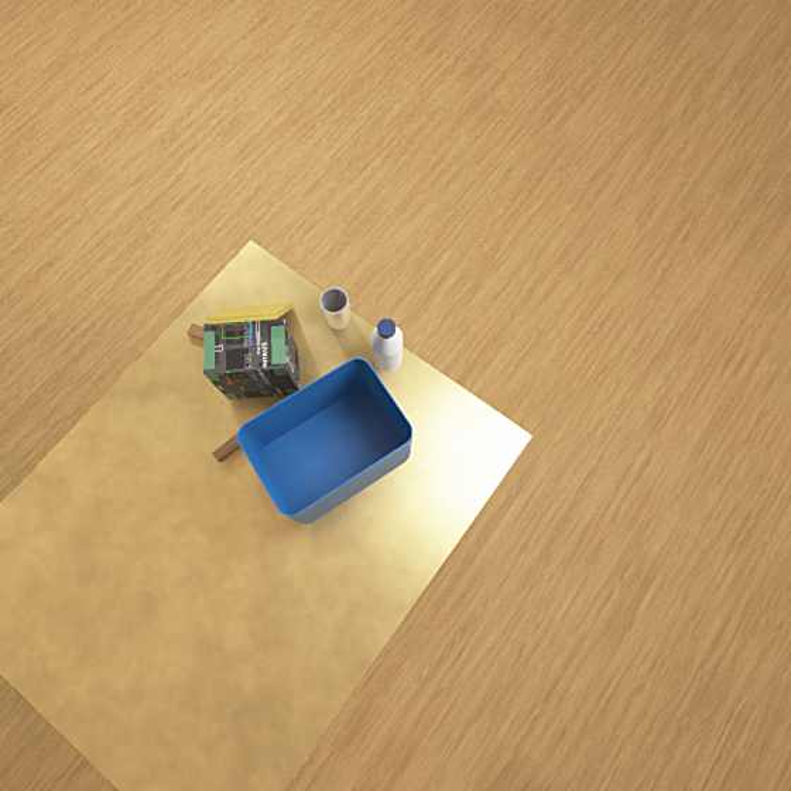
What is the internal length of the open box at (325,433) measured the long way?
22.5 cm
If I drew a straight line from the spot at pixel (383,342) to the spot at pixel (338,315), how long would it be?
12.2 cm
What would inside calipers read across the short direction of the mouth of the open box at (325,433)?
15.5 cm
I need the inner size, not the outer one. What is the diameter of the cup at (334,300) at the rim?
4.5 cm
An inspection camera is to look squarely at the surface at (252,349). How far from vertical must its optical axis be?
0°
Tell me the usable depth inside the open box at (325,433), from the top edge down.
14.8 cm
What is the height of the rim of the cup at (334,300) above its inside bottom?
7.1 cm
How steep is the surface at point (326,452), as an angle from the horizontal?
0°
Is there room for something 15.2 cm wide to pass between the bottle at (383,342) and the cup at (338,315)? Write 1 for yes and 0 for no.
0
